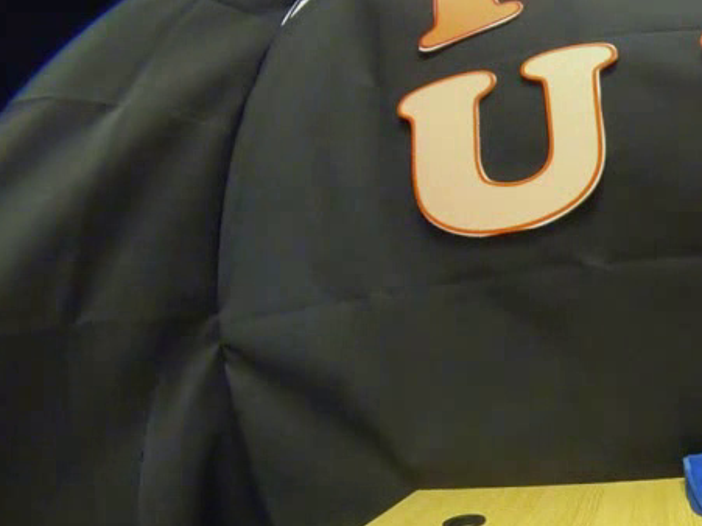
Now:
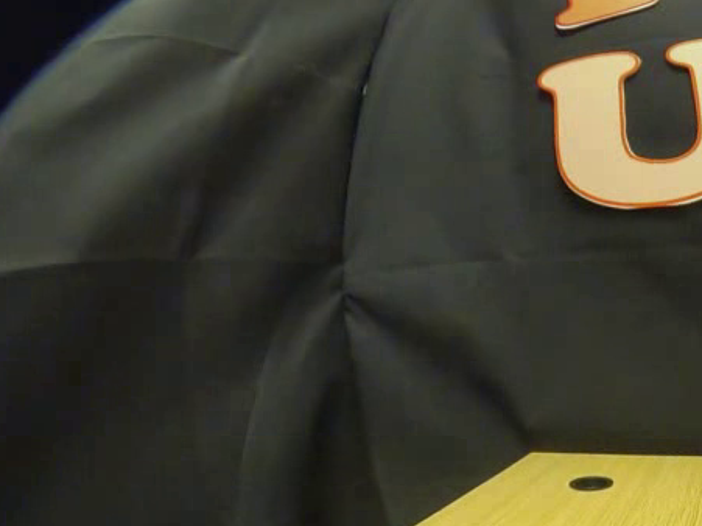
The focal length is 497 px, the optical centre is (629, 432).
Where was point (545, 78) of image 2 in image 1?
[404, 105]
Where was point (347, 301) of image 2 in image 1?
[225, 351]
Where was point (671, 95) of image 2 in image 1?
[525, 112]
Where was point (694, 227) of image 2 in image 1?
[554, 249]
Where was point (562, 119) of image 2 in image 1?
[419, 146]
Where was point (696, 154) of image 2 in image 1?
[548, 172]
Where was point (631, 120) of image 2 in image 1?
[485, 142]
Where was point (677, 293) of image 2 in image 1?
[537, 319]
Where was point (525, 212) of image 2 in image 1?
[390, 247]
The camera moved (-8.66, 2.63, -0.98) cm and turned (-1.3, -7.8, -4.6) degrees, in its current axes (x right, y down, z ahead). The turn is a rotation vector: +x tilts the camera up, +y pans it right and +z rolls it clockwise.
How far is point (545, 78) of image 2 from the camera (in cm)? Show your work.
In image 1: (404, 105)
Lens distortion: too large to triangulate
Estimated depth ≈ 57.6 cm
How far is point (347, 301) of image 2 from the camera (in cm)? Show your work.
In image 1: (225, 351)
Lens distortion: too large to triangulate
Estimated depth ≈ 65.4 cm
